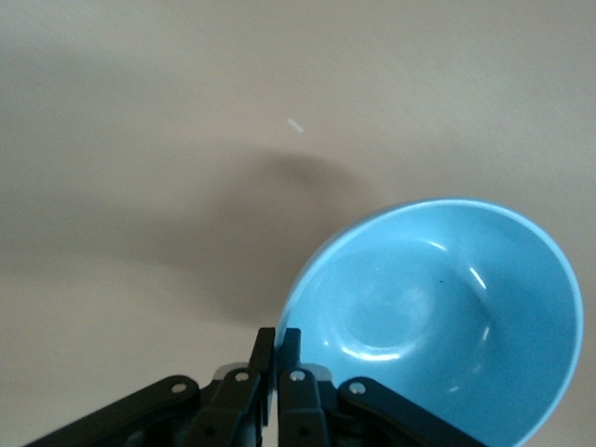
lens-to-point (80,345) distance (millimeters) = 263
distance camera to point (464,154) (millimeters) = 238
point (529,100) depth beyond point (257,413) (millimeters) = 115
distance from camera to point (100,15) (millimeters) = 195
depth at point (164,329) (millimeters) = 264
point (439,74) z distance from camera (millimeters) = 220
point-to-point distance point (164,329)–point (439,74) (millimeters) = 254
line length point (100,15) to point (529,100) (millimeters) = 260
